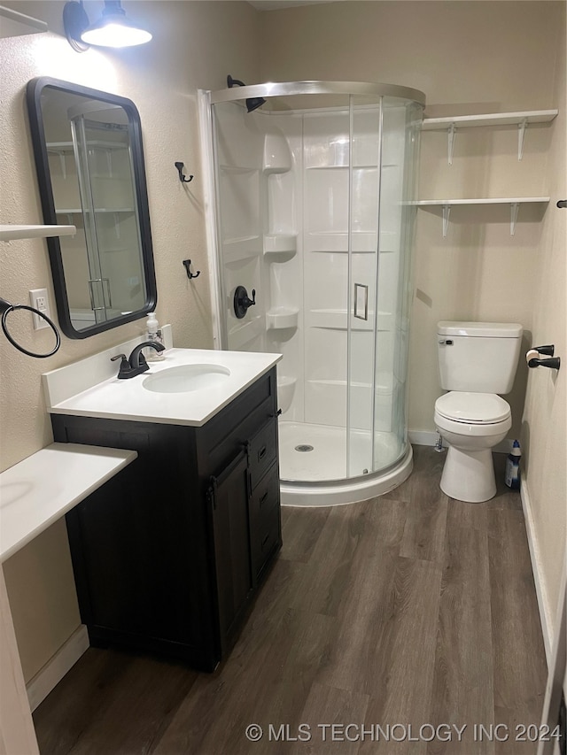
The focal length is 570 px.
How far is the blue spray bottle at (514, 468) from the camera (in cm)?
303.3
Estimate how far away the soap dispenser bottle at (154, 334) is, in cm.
227.9
